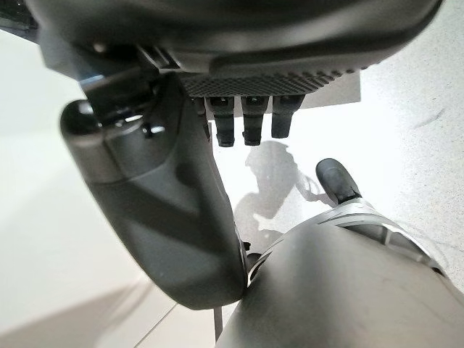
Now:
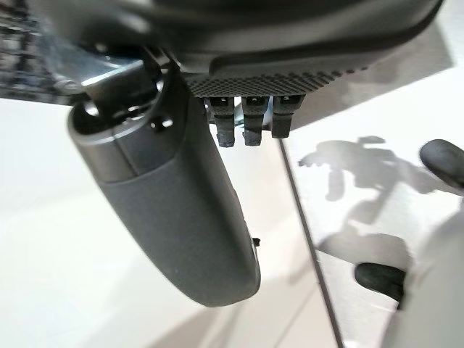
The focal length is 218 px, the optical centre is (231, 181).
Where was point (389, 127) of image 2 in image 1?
[299, 139]
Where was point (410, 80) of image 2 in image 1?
[325, 103]
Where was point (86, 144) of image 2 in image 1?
on the gripper
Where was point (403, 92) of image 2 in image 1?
[317, 112]
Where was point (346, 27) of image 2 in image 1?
on the gripper
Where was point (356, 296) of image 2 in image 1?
hidden
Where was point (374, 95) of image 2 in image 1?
hidden
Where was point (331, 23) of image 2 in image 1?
on the gripper
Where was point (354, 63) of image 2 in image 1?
on the gripper
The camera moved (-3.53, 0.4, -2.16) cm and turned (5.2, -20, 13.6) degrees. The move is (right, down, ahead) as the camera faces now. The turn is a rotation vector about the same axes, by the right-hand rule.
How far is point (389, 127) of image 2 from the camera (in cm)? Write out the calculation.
Same point in image 1: (299, 139)
Lens distortion: small
With the camera's turn undone = (299, 139) rotated by (-5.2, 20, -13.6) degrees = (381, 126)
Disparity in x = 381 − 389 = -8 px, too small to triangulate
Depth ≈ 55.8 cm
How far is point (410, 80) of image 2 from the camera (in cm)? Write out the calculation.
Same point in image 1: (325, 103)
Lens distortion: small
With the camera's turn undone = (325, 103) rotated by (-5.2, 20, -13.6) degrees = (404, 76)
Disparity in x = 404 − 410 = -6 px, too small to triangulate
Depth ≈ 53.3 cm
